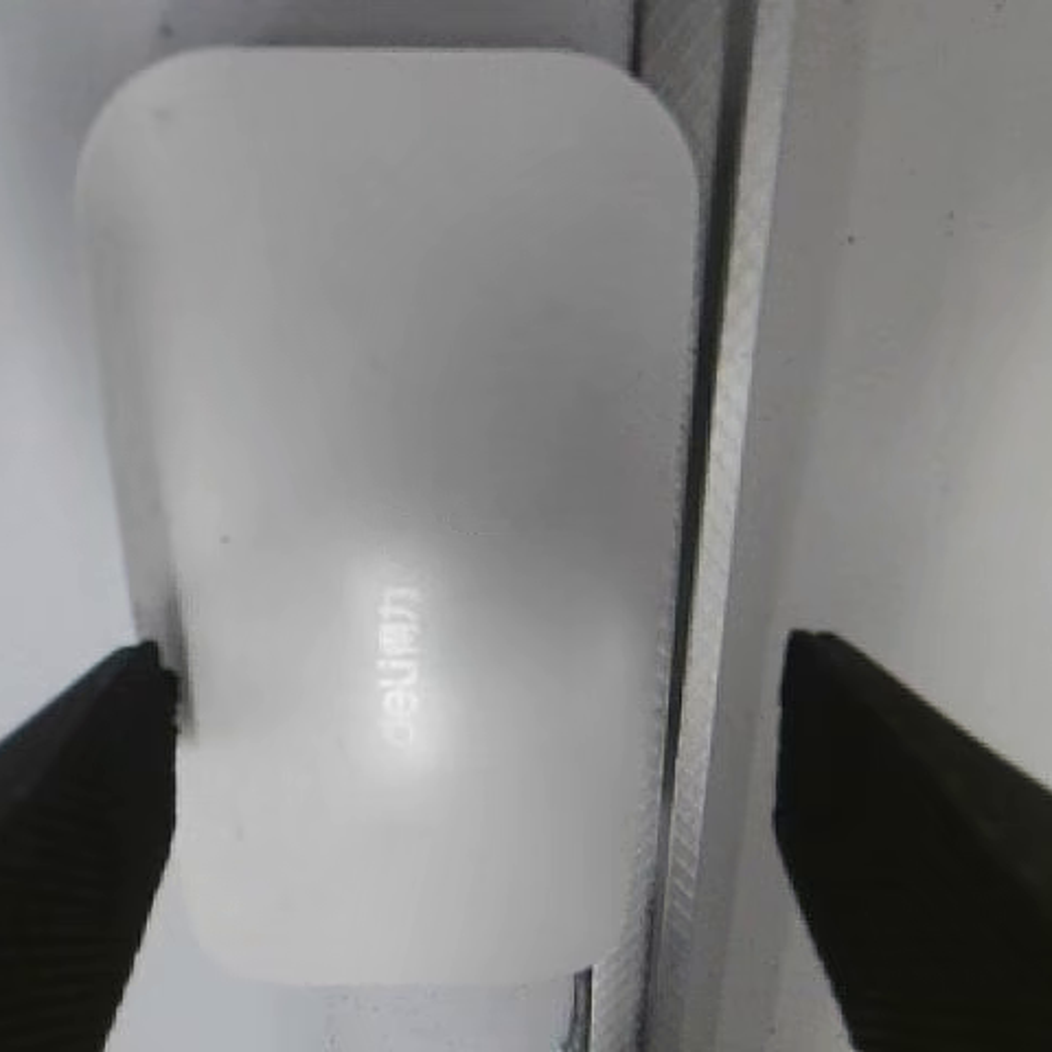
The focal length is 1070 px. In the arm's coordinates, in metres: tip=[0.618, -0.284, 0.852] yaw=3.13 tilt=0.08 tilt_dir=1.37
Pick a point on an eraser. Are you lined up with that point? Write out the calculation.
Eraser: pixel (404, 529)
Where the gripper would land: (474, 658)
Gap right in the picture ~ -0.008 m
Gap up in the picture ~ 0.017 m
Picture right, in the arm's axes = (cos(yaw), sin(yaw)) = (cos(3.13), sin(3.13)) = (-1.000, 0.012)
Picture up, in the arm's axes = (-sin(yaw), cos(yaw)) = (-0.012, -1.000)
Move = gap right * picture right + gap up * picture up = -0.008 * (-1.000, 0.012) + 0.017 * (-0.012, -1.000) = (0.008, -0.017) m
Goal = tip + move = (0.618, -0.284) + (0.008, -0.017) = (0.626, -0.301) m
Length of the move = sqrt(0.008**2 + (-0.017)**2) = 0.019 m
Lined up (within 0.02 m)? 0.019 < 0.02, so yes
